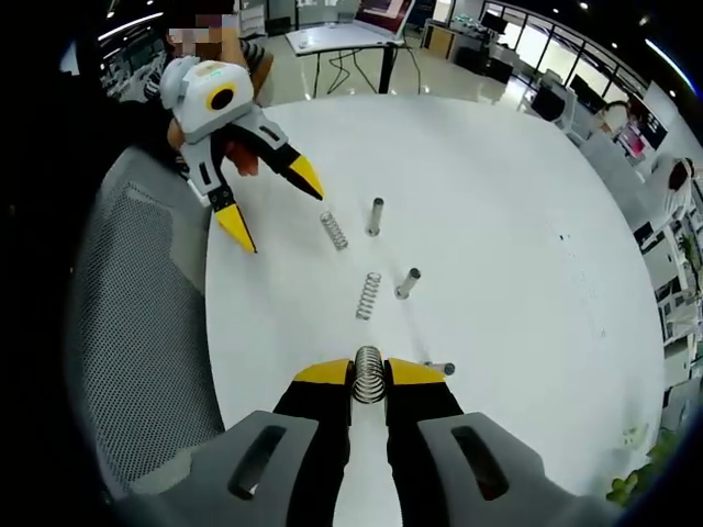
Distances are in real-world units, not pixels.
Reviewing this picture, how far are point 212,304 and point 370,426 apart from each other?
8.95 inches

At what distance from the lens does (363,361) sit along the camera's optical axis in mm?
121

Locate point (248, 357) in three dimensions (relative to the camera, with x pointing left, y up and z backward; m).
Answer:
(0.121, -0.105, -0.216)

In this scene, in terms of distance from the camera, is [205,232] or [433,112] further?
[433,112]

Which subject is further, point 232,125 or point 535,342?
point 535,342

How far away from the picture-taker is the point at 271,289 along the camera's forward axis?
25.4cm

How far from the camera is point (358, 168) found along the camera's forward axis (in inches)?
13.74

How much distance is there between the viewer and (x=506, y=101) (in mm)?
2470

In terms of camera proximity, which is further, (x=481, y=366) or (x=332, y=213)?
(x=332, y=213)

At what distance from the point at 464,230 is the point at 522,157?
340 mm

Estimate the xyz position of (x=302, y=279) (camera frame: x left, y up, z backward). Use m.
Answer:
(0.066, -0.022, -0.261)

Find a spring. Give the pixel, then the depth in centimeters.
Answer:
(368,384), 10.5 centimeters

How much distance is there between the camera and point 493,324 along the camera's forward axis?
9.73 inches

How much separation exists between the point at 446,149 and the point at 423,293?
0.983 feet

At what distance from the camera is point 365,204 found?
31.5 centimetres

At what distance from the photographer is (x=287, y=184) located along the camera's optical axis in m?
0.326

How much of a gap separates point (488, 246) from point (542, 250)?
0.401 feet

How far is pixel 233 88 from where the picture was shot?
0.134 m
